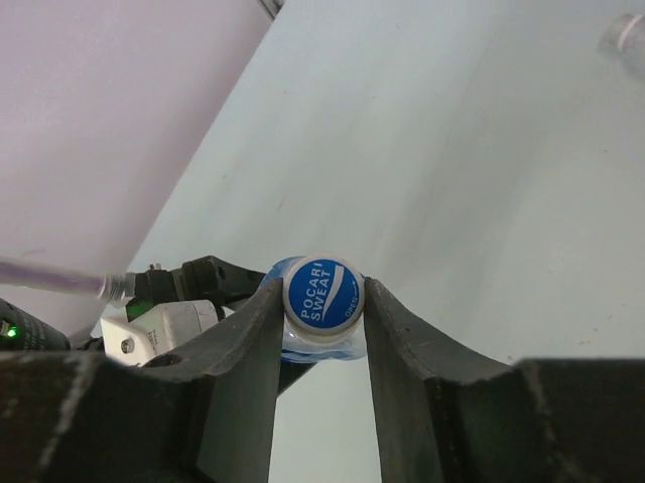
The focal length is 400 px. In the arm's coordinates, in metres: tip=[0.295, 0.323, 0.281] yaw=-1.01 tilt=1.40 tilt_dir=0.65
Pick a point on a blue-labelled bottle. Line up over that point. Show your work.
Blue-labelled bottle: at (324, 289)
Spot straight below the gripper: (323, 288)
Offset right in the picture ≈ 0.006 m
Offset up in the picture ≈ -0.005 m
Picture right, in the arm's axes = (cos(yaw), sin(yaw)) = (cos(-1.01), sin(-1.01)) = (0.532, -0.847)
Picture up, in the arm's axes = (-sin(yaw), cos(yaw)) = (0.847, 0.532)
Move = offset right × picture right + offset up × picture up = 0.006 × (0.532, -0.847) + (-0.005) × (0.847, 0.532) = (-0.001, -0.008) m
Goal = tip + move = (0.295, 0.323) + (-0.001, -0.008) = (0.294, 0.315) m
Distance to move = √((-0.001)² + (-0.008)²) = 0.008 m
Lined up before moving (within 0.02 m)? 0.008 < 0.02, so yes
